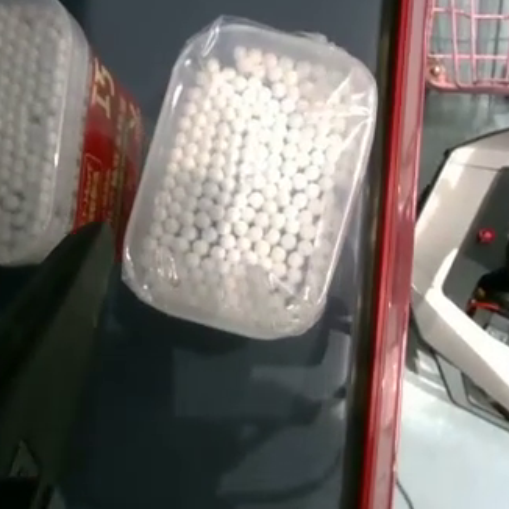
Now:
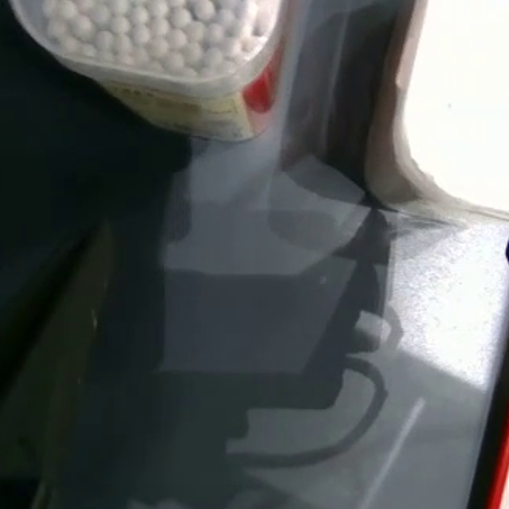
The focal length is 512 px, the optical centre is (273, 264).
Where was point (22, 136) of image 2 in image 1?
out of view
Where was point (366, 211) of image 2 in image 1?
hidden
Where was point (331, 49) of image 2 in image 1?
hidden
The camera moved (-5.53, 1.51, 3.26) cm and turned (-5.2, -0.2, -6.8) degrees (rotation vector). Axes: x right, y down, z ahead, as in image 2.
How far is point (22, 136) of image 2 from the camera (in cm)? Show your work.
Same point in image 1: out of view, so can't triangulate
Estimated depth ≈ 19.1 cm
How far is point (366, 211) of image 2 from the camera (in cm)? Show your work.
Same point in image 1: hidden, so can't triangulate
Estimated depth ≈ 19.4 cm
